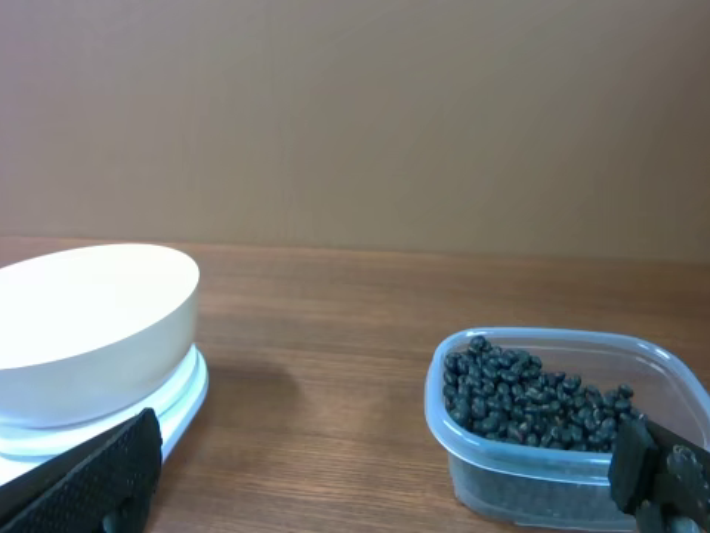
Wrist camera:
depth from camera for the spot at (159, 467)
(in m) Just the number.
0.099
Compared with the spot at (221, 285), is the spot at (543, 446) closer to the camera?
Yes
Depth-wise, the spot at (249, 456) or the spot at (380, 268): which comes first?
spot at (249, 456)
please estimate depth for the spot at (651, 191)
(in m) Just the number.
0.544
Give an estimate of the distance between the spot at (519, 154) and the spot at (249, 456). (in m) Just the number.
0.437
Judging from the image, how far is the spot at (543, 446) from the spot at (221, 285), in m? Just the number.
0.417
What's the spatial distance between the spot at (159, 467) and the spot at (380, 268), in m? Just the number.
0.501
The spot at (519, 154) is how far from the camera, in m? Just the number.
0.557
